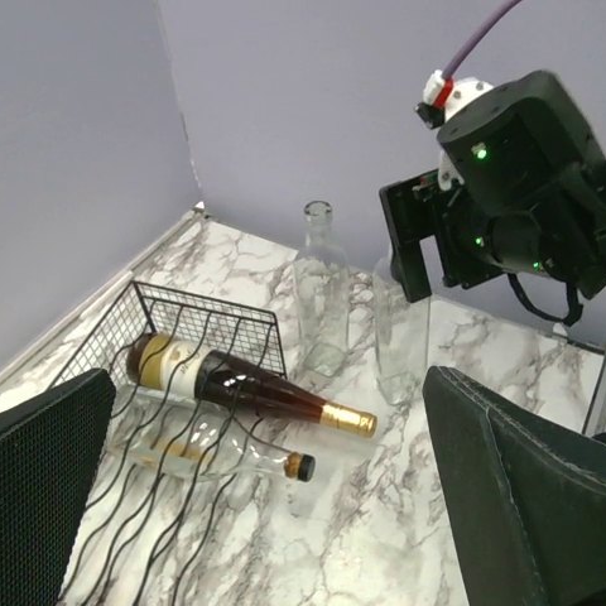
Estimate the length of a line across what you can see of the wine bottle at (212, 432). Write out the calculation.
Actual span ≈ 8.5 cm
Endpoints: (212, 479), (213, 406)
Apparent span = √((213 - 212)² + (479 - 406)²) = 73 px
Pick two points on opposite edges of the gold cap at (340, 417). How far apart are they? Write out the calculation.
Actual span ≈ 6.4 cm
Endpoints: (322, 412), (375, 428)
Apparent span = √((375 - 322)² + (428 - 412)²) = 55 px
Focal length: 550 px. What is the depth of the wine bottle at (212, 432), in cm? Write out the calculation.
Distance from the camera = focal length × actual span / apparent span = 550 × 8.5 / 73 = 64.0 cm
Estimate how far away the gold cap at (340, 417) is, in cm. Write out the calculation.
Distance from the camera = focal length × actual span / apparent span = 550 × 6.4 / 55 = 64.0 cm
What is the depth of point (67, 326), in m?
0.86
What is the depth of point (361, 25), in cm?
68.2
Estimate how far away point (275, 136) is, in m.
0.87
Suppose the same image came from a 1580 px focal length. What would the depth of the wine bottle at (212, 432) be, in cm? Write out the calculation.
Distance from the camera = focal length × actual span / apparent span = 1580 × 8.5 / 73 = 184.0 cm
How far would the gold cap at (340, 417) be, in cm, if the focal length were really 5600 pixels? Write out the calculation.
Distance from the camera = focal length × actual span / apparent span = 5600 × 6.4 / 55 = 651.6 cm
